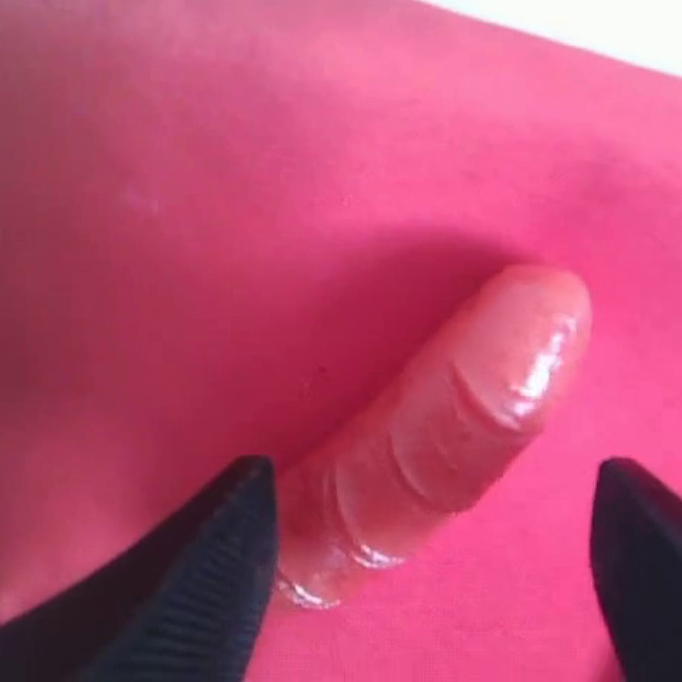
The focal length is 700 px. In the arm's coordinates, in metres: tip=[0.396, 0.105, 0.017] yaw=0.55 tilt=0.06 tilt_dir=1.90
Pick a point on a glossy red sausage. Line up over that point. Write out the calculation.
Glossy red sausage: pixel (463, 412)
Spot straight below the gripper: (440, 500)
Offset right in the picture ≈ 0.003 m
Offset up in the picture ≈ 0.017 m
Picture right, in the arm's axes = (cos(yaw), sin(yaw)) = (cos(0.55), sin(0.55)) = (0.853, 0.523)
Picture up, in the arm's axes = (-sin(yaw), cos(yaw)) = (-0.523, 0.853)
Move = offset right * picture right + offset up * picture up = 0.003 * (0.853, 0.523) + 0.017 * (-0.523, 0.853) = (-0.006, 0.016) m
New position = tip + move = (0.396, 0.105) + (-0.006, 0.016) = (0.390, 0.121) m
Length of the move = sqrt((-0.006)^2 + 0.016^2) = 0.017 m
Lined up already (within 0.02 m)? 0.017 < 0.02, so yes
